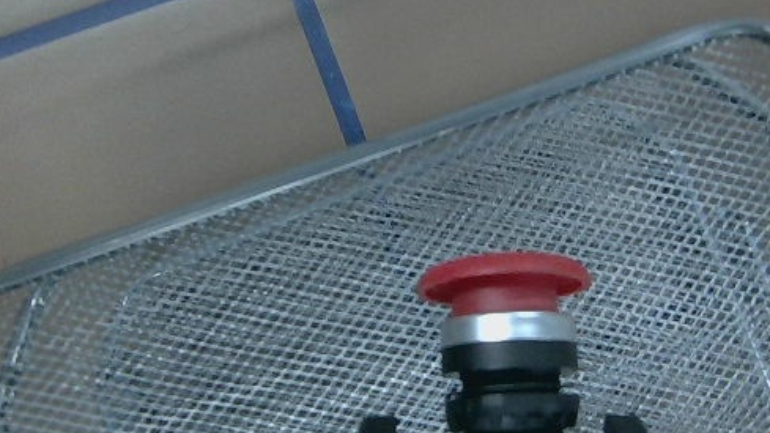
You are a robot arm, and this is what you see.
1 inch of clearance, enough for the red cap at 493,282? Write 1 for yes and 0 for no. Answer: 1
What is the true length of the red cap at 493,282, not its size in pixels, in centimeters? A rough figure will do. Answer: Roughly 4 centimeters
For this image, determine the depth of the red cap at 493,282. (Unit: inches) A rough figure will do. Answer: Roughly 6 inches
